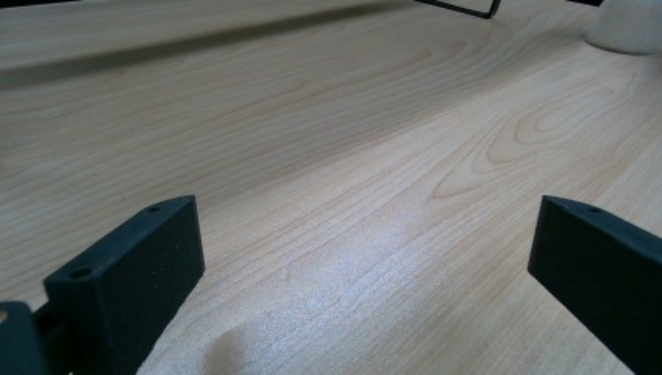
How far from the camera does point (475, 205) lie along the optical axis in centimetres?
15.5

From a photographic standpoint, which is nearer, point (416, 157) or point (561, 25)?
point (416, 157)

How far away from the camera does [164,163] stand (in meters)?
0.177

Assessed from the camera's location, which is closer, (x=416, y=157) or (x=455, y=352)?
(x=455, y=352)

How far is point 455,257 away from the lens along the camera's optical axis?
0.132 metres

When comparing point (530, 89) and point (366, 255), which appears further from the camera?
point (530, 89)

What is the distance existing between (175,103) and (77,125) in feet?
0.187

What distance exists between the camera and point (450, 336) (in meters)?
0.108

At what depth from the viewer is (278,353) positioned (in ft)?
0.336

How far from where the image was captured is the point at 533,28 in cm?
38.1

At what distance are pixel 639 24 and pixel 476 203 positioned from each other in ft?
1.073

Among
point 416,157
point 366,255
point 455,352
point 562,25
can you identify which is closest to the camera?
point 455,352

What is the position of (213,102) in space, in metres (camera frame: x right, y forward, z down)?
(-0.080, 0.228, -0.058)

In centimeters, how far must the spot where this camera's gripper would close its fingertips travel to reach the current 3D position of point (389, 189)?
5.2

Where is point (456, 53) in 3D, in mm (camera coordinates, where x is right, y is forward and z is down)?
(117, 314, -125)

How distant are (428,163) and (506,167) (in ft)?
0.138

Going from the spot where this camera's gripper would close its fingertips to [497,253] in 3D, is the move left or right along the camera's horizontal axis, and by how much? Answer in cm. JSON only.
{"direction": "right", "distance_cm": 5.6}

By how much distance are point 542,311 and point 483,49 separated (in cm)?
28.6

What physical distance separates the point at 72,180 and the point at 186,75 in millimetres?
127

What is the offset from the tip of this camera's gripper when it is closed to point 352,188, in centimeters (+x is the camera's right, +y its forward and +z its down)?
(0.0, 4.8, -0.7)

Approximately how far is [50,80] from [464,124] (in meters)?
0.291

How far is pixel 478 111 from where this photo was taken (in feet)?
0.741

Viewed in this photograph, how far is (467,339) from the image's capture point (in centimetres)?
10.7

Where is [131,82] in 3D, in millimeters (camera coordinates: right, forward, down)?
(-146, 247, -78)

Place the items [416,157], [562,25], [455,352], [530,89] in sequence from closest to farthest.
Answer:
[455,352], [416,157], [530,89], [562,25]

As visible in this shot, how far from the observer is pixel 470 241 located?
0.454 feet

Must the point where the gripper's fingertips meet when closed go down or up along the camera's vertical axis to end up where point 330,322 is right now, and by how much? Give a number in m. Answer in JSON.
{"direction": "down", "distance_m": 0.037}
